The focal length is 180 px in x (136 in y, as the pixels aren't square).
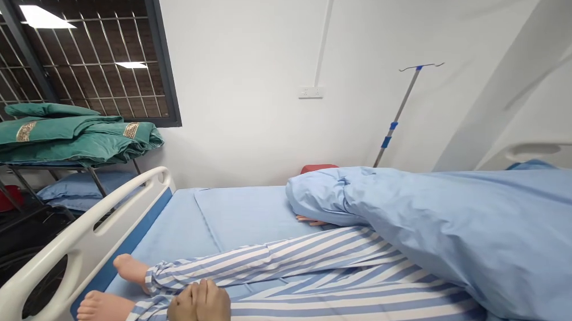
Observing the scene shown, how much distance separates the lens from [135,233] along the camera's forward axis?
504 millimetres

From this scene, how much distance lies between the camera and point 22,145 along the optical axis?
63.3 cm

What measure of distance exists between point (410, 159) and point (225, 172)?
1.38m

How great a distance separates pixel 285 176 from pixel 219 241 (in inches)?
42.74

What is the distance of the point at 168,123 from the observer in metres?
1.19

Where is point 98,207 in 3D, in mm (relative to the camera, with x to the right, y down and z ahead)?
(-526, 175, 361)

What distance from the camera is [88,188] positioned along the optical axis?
916 mm

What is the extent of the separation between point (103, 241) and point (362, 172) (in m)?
0.92

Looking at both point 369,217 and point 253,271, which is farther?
point 369,217

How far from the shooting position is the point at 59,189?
881 millimetres

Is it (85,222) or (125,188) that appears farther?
(125,188)

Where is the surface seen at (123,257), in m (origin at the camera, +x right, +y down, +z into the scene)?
(-0.410, 0.335, 0.330)

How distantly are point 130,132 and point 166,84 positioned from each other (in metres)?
0.53

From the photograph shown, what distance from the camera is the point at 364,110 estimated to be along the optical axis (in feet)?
5.05

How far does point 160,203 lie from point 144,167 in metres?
0.76

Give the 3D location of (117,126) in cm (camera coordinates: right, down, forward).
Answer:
(-100.8, -29.0, 86.1)

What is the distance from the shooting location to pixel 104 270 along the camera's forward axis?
34.6cm

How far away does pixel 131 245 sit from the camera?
47.7cm

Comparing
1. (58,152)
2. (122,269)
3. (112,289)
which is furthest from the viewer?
(58,152)

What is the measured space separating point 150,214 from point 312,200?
0.69m

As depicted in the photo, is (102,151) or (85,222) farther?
(102,151)

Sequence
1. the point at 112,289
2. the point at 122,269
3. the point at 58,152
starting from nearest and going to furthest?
the point at 122,269 < the point at 112,289 < the point at 58,152

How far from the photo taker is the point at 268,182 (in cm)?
160.6
